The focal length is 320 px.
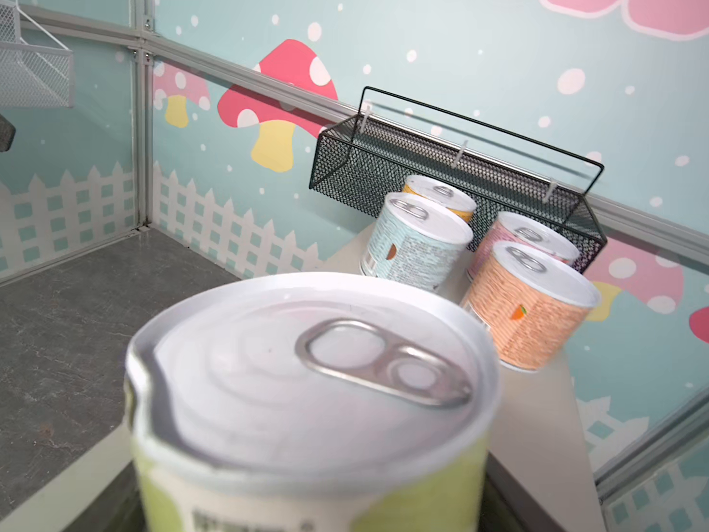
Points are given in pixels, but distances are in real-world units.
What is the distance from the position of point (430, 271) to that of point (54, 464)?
0.51 metres

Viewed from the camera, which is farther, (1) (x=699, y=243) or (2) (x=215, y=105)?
(2) (x=215, y=105)

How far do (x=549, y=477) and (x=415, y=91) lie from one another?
0.53m

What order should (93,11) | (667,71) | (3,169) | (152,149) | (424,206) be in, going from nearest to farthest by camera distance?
(424,206)
(667,71)
(3,169)
(93,11)
(152,149)

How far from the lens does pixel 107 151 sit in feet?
2.28

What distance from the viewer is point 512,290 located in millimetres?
239

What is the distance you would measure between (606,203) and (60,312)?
90.7 cm

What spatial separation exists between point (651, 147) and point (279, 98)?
0.58 m

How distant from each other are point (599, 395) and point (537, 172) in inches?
15.63

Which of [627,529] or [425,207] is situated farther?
[627,529]

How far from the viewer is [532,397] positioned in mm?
239

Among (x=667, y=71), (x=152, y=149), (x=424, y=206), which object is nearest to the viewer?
(x=424, y=206)

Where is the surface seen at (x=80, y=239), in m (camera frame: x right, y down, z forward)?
(-0.676, -0.060, 0.719)

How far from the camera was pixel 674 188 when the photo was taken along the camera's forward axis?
0.51 m

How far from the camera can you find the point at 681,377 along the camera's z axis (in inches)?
23.17

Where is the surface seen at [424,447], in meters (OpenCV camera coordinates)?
(0.010, 0.025, 0.050)

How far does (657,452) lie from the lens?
61.6 centimetres

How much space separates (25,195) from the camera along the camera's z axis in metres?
0.57

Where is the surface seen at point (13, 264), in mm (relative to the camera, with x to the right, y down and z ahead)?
(-724, -3, 602)

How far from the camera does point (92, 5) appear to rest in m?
0.55

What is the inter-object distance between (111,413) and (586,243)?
65.5cm

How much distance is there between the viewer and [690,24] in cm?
44.5
